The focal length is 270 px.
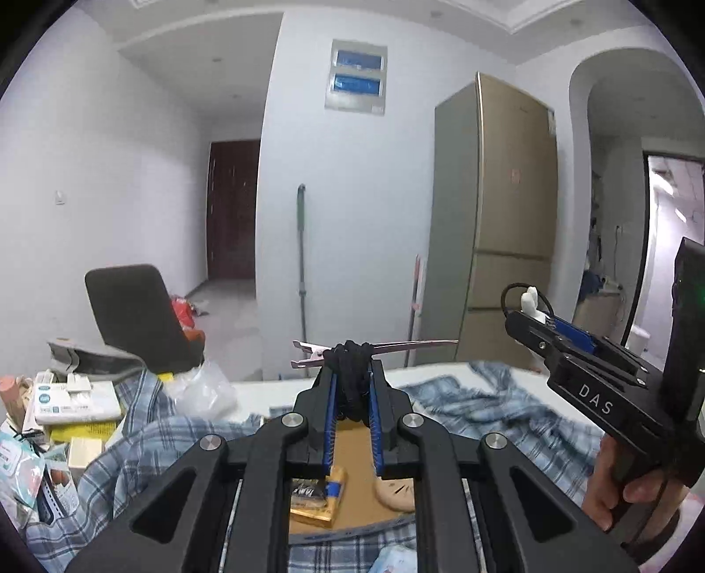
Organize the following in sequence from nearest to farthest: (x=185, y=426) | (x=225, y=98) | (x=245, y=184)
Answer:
1. (x=185, y=426)
2. (x=225, y=98)
3. (x=245, y=184)

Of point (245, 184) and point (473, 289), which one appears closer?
point (473, 289)

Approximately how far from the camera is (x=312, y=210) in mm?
1337

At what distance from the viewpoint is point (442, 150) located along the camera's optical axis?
1.232 metres

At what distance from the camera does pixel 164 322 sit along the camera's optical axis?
0.788m

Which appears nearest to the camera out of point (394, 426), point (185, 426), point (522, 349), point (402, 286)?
point (394, 426)

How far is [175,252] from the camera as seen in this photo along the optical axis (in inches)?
103.71

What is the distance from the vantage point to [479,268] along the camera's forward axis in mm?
1046

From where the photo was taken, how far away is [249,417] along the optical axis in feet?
1.203

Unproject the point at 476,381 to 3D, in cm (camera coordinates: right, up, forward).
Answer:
(27.8, -18.9, 54.2)

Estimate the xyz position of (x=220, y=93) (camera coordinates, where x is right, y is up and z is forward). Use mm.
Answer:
(-1468, 2275, 2104)

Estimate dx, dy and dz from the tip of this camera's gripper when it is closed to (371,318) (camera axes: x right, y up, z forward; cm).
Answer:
(11.2, -8.8, 142.7)

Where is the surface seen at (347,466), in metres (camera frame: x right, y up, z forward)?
(-0.006, -0.229, 0.316)

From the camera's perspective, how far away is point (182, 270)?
2856 millimetres

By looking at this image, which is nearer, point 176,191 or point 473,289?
point 473,289

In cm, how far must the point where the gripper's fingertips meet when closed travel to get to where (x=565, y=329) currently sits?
17.1

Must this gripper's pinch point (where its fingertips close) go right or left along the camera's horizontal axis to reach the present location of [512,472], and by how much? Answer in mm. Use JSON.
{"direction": "right", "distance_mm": 41}

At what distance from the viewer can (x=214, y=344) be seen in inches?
83.04

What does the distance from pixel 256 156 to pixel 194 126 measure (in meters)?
1.085

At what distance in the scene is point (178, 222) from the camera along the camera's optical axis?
2.633 meters

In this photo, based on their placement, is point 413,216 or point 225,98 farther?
point 225,98

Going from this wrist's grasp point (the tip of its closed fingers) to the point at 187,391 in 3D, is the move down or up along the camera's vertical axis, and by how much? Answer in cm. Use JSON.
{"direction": "down", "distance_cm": 10.9}

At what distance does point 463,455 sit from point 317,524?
0.884ft

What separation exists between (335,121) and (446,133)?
1.925 feet

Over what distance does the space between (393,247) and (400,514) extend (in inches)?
52.97

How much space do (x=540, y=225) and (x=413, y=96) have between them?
39.22 inches

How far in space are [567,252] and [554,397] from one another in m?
1.210
